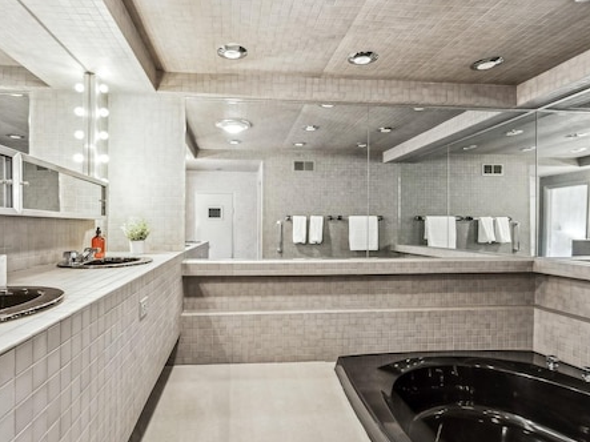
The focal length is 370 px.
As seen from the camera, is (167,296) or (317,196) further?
(317,196)

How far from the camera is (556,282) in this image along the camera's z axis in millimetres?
3098

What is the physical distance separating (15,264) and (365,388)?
195cm

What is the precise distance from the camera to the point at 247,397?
2.17 m

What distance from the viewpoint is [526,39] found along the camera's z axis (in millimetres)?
2581

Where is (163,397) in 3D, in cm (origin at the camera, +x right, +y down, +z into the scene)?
(-80, 107, 209)

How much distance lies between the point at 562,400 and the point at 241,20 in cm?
292

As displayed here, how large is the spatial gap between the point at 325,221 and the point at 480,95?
169cm

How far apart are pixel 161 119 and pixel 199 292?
4.59ft

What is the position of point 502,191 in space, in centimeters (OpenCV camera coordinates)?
(186, -26, 352)

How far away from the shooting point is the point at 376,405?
192 cm

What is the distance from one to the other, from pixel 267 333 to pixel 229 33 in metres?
2.11

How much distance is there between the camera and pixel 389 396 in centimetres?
206

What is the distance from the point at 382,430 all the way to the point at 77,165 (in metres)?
2.32

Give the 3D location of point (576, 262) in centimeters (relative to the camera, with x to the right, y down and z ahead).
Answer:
(207, 32, 292)

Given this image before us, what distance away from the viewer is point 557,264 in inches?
119

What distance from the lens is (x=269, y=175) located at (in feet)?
10.6

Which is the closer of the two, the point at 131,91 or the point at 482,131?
the point at 131,91

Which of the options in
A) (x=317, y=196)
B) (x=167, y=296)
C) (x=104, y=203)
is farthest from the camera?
(x=317, y=196)

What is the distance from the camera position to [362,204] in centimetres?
329

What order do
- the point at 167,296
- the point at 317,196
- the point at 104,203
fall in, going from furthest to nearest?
the point at 317,196 → the point at 104,203 → the point at 167,296

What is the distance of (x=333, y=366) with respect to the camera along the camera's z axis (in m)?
2.73
